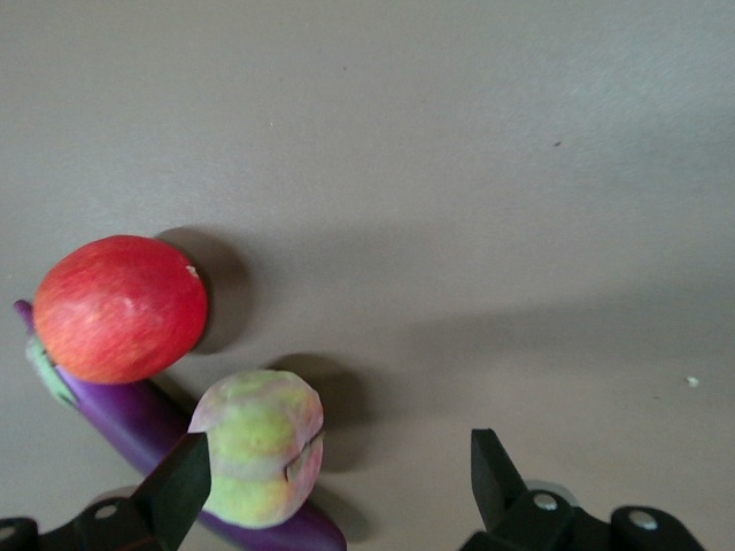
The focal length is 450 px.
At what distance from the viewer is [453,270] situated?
0.24 meters

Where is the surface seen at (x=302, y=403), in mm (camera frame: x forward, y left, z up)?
(227, 35, -64)

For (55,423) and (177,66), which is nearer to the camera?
(177,66)

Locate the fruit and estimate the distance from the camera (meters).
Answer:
(258, 447), 0.203 meters

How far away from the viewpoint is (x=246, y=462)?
20.2 centimetres

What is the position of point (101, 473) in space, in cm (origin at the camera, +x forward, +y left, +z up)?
(30.6, 18.7, -13.7)

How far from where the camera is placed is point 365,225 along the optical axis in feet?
0.79

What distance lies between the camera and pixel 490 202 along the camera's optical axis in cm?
22.7

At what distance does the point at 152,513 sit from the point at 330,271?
154 millimetres

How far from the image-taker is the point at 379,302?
0.25 metres

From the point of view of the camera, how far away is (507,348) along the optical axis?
9.47 inches

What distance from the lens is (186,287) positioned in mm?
228

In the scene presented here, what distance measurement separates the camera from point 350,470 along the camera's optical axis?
272mm

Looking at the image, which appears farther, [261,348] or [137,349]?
[261,348]

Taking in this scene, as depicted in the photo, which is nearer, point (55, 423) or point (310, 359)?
point (310, 359)

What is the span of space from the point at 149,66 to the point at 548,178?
0.22 m

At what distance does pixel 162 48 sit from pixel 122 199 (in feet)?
0.29

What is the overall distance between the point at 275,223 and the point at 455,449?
16.6 centimetres
